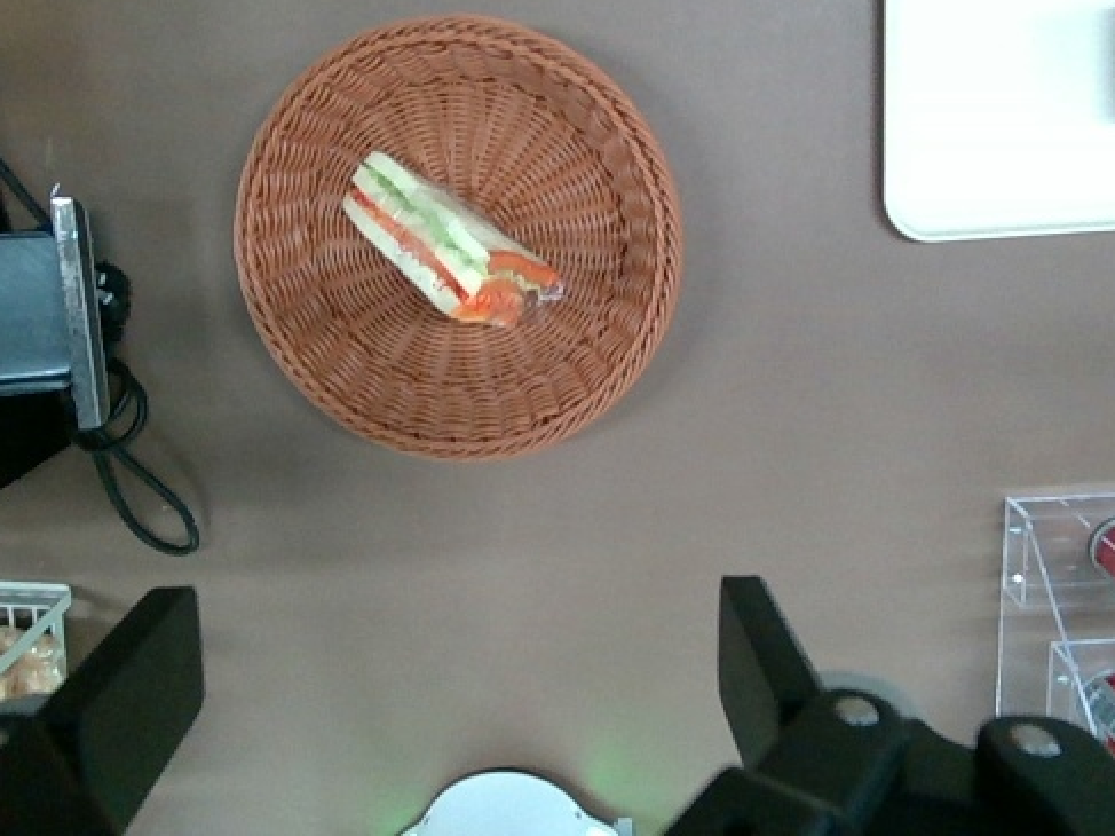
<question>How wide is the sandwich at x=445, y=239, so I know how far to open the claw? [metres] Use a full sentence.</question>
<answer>To grasp the sandwich at x=445, y=239, the gripper must open about 0.057 m.</answer>
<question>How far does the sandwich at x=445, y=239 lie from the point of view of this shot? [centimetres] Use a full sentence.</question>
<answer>Seen from the camera, the sandwich at x=445, y=239 lies at a depth of 52.4 cm.</answer>
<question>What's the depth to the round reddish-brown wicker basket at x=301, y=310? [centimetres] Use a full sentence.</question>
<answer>In camera coordinates, the round reddish-brown wicker basket at x=301, y=310 has a depth of 61.3 cm.</answer>
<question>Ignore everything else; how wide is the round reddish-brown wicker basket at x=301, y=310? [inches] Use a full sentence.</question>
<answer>The round reddish-brown wicker basket at x=301, y=310 measures 11.5 in across.</answer>
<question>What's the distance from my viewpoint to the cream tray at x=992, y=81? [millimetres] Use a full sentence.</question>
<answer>The depth of the cream tray at x=992, y=81 is 596 mm.</answer>
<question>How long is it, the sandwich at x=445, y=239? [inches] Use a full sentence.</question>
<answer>The actual length of the sandwich at x=445, y=239 is close to 5.7 in.</answer>
